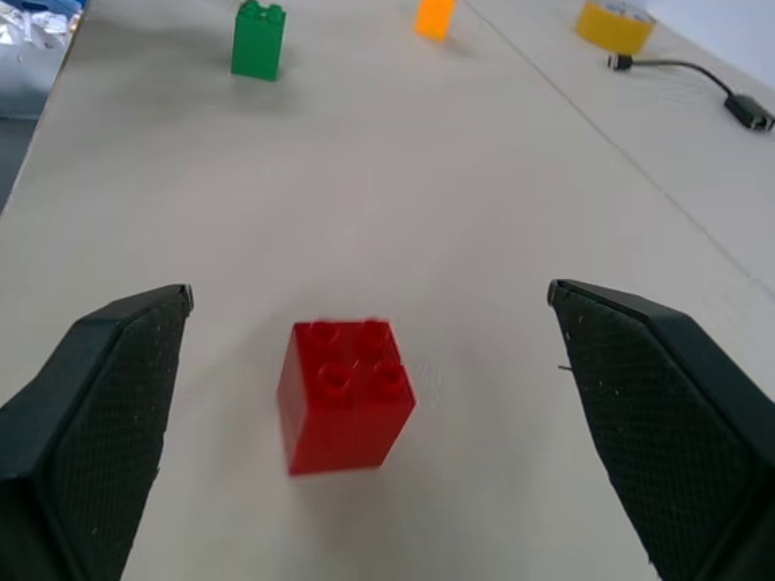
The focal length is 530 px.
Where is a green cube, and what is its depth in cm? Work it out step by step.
Pixel: (259, 27)
Edges: (253, 77), (262, 7)
Span in pixels = sqrt((262 - 253)**2 + (77 - 7)**2) = 71 px
Real span ~ 4.3 cm
Depth = focal length * real span / span in pixels = 530 * 4.3 / 71 = 32.1 cm
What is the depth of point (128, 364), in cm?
7.3
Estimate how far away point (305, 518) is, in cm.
15.4
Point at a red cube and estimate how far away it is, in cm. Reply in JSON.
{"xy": [344, 395], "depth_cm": 14.2}
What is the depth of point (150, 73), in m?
0.325
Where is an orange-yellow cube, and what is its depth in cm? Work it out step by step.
Pixel: (440, 0)
Edges: (419, 6), (451, 15)
Span in pixels = sqrt((451 - 419)**2 + (15 - 6)**2) = 33 px
Real span ~ 3.1 cm
Depth = focal length * real span / span in pixels = 530 * 3.1 / 33 = 49.8 cm
